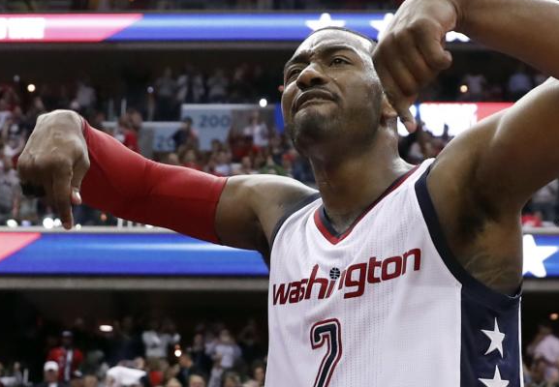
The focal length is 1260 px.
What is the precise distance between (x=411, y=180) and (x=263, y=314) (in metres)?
17.1

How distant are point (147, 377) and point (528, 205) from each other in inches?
242

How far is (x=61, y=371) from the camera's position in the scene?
49.0 feet

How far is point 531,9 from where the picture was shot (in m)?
2.41

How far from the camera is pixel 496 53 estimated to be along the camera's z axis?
21.4 m

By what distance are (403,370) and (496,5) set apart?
31.8 inches

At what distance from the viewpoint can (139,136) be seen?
63.6 ft

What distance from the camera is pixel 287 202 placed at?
11.3ft

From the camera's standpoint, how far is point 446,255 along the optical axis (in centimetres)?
274

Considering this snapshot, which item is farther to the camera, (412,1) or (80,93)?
(80,93)

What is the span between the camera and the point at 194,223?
11.7ft

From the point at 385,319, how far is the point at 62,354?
1273 cm

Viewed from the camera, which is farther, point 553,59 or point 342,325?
point 342,325

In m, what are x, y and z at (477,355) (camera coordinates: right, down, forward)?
(0.43, 0.35, 2.72)

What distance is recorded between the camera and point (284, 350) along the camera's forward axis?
3004 millimetres

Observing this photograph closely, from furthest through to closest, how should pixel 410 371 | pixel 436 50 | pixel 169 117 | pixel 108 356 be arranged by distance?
pixel 169 117 → pixel 108 356 → pixel 410 371 → pixel 436 50

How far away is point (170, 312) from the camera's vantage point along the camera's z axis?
2009 cm

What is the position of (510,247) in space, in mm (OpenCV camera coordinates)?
(506, 118, 2757)

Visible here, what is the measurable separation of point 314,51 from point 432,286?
0.72m

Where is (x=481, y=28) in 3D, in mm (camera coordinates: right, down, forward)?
(387, -316, 2406)

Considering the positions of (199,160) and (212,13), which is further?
(212,13)

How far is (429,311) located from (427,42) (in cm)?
73

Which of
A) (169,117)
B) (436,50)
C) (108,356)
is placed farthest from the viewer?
(169,117)
